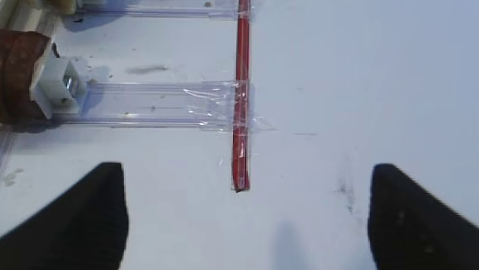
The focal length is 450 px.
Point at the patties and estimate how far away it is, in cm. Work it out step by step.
Position in the image: (4, 73)
Endpoints: (4, 123), (5, 28)
Span in the image = sqrt((5 - 4)^2 + (123 - 28)^2) = 95 px
True span: about 6.3 cm
Depth = focal length * true span / span in the image = 450 * 6.3 / 95 = 29.8 cm
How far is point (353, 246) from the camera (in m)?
0.277
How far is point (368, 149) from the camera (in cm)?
31.6
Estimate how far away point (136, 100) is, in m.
0.339
